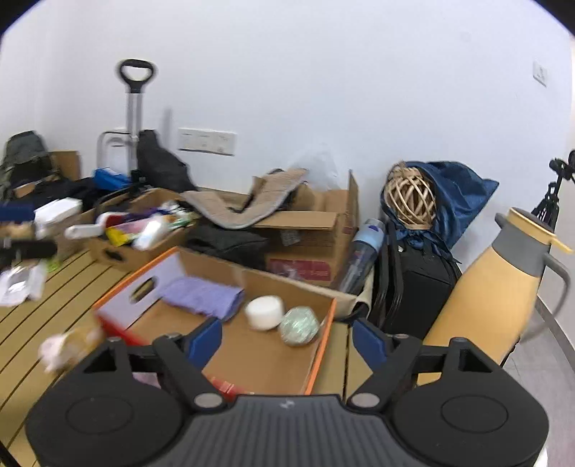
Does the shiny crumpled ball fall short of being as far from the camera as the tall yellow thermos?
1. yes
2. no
2. no
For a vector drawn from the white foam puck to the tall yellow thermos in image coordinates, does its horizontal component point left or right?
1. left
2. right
2. right
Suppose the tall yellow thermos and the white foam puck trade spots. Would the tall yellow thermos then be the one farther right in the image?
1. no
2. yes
1. no
